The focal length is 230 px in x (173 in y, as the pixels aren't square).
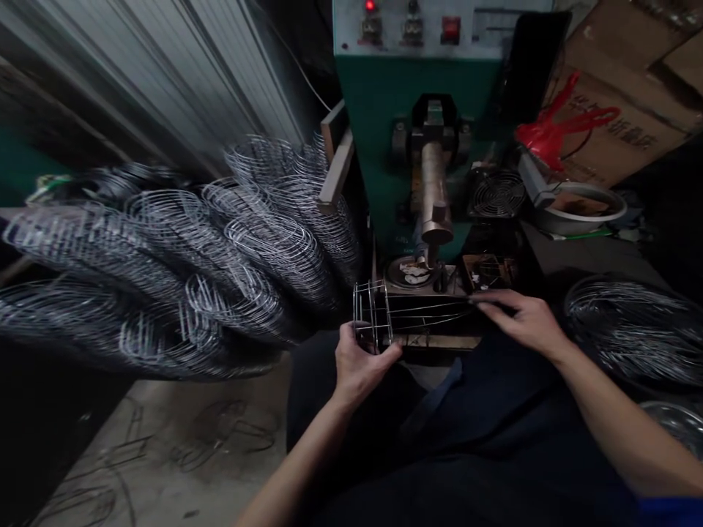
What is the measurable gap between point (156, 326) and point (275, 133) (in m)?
1.088

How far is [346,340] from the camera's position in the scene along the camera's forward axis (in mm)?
349

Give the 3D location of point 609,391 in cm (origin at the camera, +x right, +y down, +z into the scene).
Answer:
(29.2, 19.6, 19.6)

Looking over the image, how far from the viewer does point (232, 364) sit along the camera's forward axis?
83.1 centimetres

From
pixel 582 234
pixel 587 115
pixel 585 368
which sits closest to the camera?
pixel 585 368

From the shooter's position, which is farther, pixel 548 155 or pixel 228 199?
pixel 228 199

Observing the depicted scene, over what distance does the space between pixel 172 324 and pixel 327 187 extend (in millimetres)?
697

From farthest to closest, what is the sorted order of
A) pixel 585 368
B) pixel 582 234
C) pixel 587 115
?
pixel 582 234 > pixel 587 115 > pixel 585 368

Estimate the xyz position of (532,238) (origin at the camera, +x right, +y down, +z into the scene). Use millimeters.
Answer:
(684, -128, 732)

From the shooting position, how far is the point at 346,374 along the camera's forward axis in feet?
1.049

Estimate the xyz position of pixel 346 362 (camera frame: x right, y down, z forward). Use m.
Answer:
(-0.003, 0.178, 0.326)

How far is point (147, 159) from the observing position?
1473 millimetres

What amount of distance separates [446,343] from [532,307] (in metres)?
0.631

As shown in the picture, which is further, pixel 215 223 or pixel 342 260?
pixel 342 260

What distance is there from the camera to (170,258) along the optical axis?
807 mm

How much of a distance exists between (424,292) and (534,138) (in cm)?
69.2

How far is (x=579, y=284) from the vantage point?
1.628 feet

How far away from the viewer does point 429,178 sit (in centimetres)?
33.6

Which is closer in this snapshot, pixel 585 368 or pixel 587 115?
pixel 585 368

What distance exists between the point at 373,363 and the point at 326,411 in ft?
0.300

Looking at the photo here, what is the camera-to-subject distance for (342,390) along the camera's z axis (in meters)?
0.313

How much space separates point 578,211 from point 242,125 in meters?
1.488

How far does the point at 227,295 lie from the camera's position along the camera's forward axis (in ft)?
2.535
